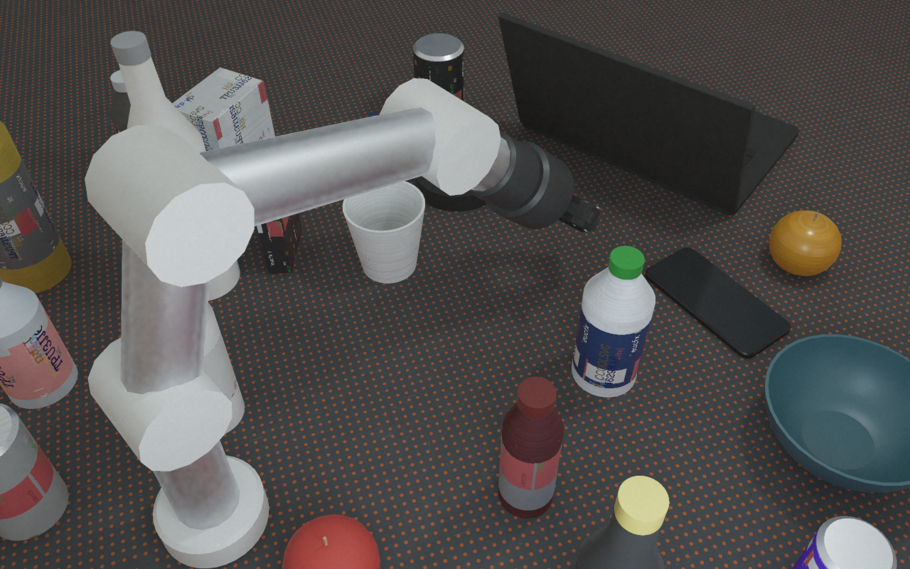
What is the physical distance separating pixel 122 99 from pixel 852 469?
878mm

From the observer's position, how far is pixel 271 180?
20.70 inches

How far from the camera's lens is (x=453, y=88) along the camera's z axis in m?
1.063

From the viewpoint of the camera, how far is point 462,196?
38.96 inches

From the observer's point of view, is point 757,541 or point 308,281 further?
point 308,281

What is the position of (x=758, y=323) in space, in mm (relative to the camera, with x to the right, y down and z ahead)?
(325, 41, 867)

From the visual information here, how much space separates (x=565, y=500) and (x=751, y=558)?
16.4 cm

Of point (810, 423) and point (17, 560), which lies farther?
point (810, 423)

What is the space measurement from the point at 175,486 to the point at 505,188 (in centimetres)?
37.2

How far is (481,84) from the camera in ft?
3.940

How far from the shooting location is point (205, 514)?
2.180 feet

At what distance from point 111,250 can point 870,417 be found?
2.784 ft

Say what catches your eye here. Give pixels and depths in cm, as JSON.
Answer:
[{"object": "cup", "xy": [390, 246], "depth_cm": 86.8}, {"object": "laptop", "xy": [642, 117], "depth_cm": 94.4}]

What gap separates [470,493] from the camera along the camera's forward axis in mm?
740

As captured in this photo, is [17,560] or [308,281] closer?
[17,560]

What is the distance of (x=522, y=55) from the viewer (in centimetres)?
99.1

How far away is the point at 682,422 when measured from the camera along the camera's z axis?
0.791 meters

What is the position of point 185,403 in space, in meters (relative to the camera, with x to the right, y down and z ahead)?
(-0.184, 0.081, 0.552)
